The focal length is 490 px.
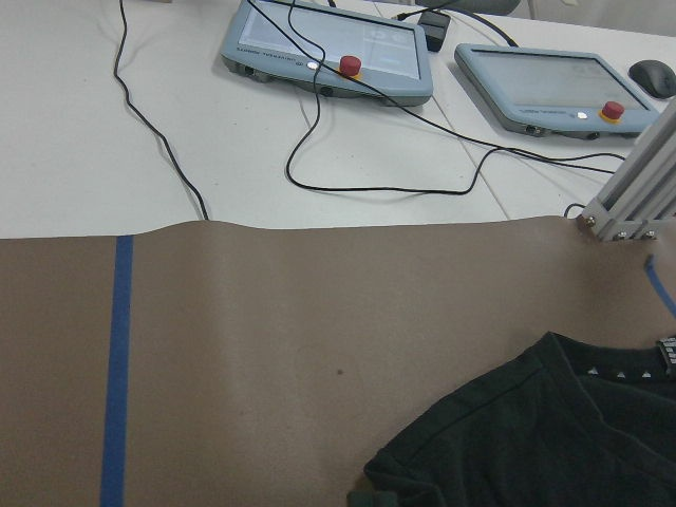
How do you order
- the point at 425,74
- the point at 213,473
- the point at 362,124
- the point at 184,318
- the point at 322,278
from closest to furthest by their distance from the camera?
the point at 213,473, the point at 184,318, the point at 322,278, the point at 362,124, the point at 425,74

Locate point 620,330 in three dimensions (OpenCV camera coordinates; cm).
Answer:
(20.4, 5.4, 35.5)

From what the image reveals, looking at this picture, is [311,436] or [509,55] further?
[509,55]

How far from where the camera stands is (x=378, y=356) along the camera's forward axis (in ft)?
0.988

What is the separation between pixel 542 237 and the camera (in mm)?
405

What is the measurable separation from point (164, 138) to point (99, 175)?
83 mm

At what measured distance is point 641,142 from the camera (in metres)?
0.370

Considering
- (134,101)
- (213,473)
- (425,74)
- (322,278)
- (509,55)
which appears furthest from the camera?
(509,55)

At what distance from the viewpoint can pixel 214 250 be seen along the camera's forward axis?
327 millimetres

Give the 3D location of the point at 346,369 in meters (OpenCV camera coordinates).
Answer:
(0.005, 0.067, 0.291)

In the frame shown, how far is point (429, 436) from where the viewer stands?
10.39 inches

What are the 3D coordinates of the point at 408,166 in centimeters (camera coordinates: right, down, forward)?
(8.7, -11.3, 61.6)

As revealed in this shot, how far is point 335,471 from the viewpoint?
25.1 cm

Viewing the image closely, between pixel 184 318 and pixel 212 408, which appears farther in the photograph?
pixel 184 318

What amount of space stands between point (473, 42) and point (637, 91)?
0.957 feet

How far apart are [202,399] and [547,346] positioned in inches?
8.33

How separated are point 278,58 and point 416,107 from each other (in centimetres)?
20.7

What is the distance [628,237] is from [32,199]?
541 mm

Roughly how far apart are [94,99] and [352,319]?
458 millimetres

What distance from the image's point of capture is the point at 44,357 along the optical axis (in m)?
0.260

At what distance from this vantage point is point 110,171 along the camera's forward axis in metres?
0.507

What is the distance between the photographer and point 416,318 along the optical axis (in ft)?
1.069
